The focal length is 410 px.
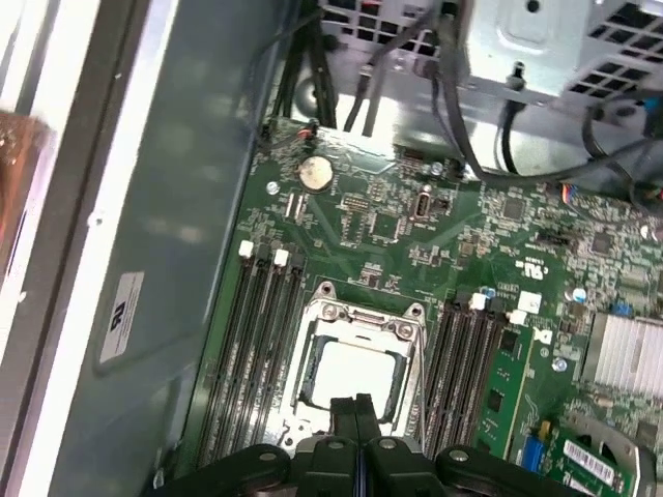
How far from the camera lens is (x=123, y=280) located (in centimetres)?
13.2

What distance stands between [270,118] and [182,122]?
0.112 meters

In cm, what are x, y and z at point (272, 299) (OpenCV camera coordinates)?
(-3.4, 2.8, 24.6)

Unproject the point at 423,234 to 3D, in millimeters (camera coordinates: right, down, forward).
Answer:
(57, -11, 250)

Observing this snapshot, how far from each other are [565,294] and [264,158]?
0.201 metres

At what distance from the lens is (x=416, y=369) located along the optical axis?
0.244 m

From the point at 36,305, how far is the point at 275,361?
16.1 centimetres

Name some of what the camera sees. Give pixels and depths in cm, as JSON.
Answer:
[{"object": "round battery", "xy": [316, 171], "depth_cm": 24.5}, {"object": "motherboard", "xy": [394, 229], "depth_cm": 25.0}]

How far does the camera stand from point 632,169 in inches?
9.83

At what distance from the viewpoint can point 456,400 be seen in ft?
0.797

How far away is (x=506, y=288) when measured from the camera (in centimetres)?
24.9

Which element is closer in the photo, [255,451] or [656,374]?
[255,451]

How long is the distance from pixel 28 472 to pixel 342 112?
9.38 inches

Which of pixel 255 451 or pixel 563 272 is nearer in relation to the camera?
pixel 255 451

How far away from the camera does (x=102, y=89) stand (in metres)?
0.100

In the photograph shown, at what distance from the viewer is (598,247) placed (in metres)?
0.250

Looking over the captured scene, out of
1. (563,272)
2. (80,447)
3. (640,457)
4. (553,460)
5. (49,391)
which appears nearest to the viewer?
(49,391)

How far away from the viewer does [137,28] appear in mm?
101
